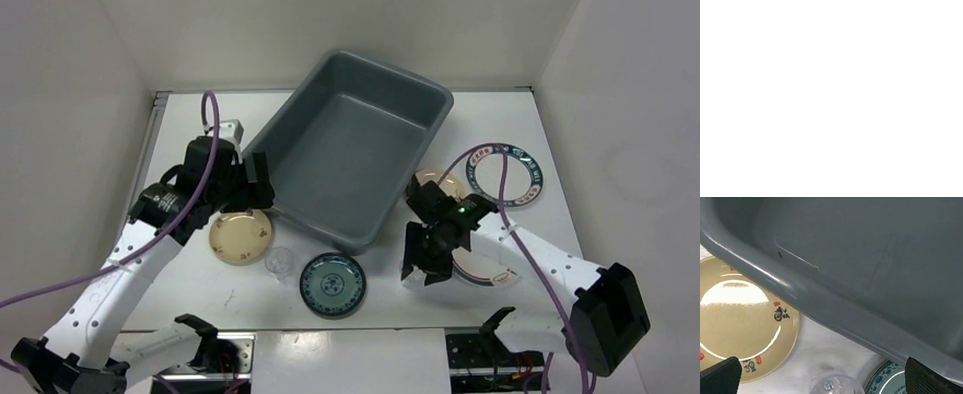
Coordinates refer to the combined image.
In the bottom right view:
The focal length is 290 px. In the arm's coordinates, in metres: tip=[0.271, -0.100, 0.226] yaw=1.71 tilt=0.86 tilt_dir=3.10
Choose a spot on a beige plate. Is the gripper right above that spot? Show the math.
Beige plate: pixel (731, 318)
Spot straight below the gripper: (794, 336)
Error right in the picture ≈ -0.074 m
Error up in the picture ≈ 0.020 m
Picture right, in the arm's axes = (cos(yaw), sin(yaw)) = (cos(1.71), sin(1.71)) = (-0.139, 0.990)
Picture up, in the arm's axes = (-sin(yaw), cos(yaw)) = (-0.990, -0.139)
Move = error right × picture right + error up × picture up = -0.074 × (-0.139, 0.990) + 0.020 × (-0.990, -0.139) = (-0.010, -0.076) m
New position = tip + move = (0.271, -0.100) + (-0.010, -0.076) = (0.261, -0.176) m
Length of the move = √((-0.010)² + (-0.076)²) = 0.077 m
Lined up (within 0.02 m)? 0.077 ≥ 0.02, so no
